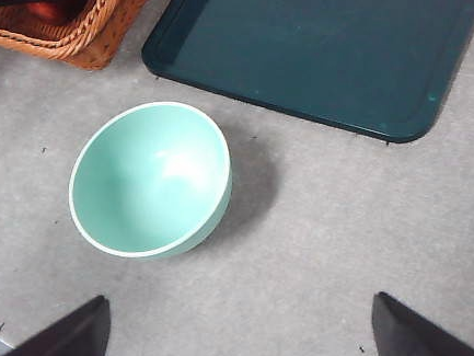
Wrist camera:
(1) Tell me whether the dark tray near (320, 34) is left or right of the end effector.
Solution: right
(2) In the wrist camera's image, what's the vertical gap between the dark tray near (320, 34) and the gripper's pointing direction? Write numbers in words.
Solution: up: four centimetres
